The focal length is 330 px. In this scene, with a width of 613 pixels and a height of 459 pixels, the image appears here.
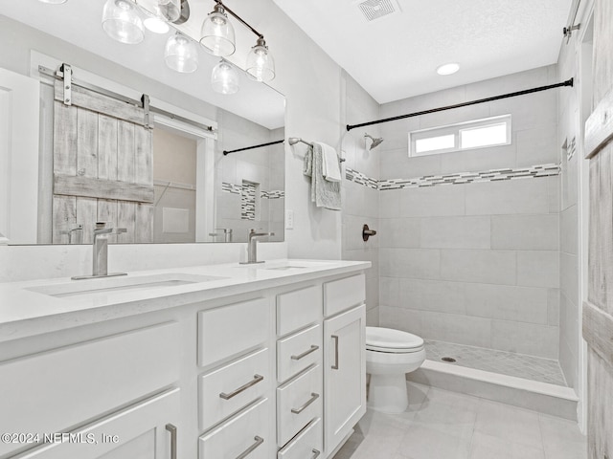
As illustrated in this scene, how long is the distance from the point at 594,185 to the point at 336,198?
5.31ft

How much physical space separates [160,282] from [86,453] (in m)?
0.66

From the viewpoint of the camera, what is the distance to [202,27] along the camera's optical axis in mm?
1431

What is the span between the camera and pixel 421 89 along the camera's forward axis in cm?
313

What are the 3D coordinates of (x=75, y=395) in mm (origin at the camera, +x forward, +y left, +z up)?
(599, 414, -298)

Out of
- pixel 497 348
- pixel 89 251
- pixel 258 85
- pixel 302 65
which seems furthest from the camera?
pixel 497 348

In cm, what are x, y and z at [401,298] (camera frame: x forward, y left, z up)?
(326, -93, -68)

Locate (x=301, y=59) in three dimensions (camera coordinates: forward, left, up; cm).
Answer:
(225, 4, 114)

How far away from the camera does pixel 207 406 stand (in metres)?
0.84

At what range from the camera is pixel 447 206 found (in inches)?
121

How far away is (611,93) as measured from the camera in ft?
2.24

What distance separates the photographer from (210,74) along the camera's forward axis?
163cm

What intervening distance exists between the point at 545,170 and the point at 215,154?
2564 mm

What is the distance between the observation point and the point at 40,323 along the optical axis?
55 cm

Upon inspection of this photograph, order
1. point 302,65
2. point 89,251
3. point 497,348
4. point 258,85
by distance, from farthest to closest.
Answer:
point 497,348 > point 302,65 > point 258,85 > point 89,251

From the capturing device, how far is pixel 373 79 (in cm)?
296

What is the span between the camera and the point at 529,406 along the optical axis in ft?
6.72

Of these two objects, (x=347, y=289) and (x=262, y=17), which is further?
(x=262, y=17)

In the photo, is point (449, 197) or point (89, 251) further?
point (449, 197)

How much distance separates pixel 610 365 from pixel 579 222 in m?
1.49

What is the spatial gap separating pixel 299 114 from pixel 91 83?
1281 mm

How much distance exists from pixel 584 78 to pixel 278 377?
2177 mm
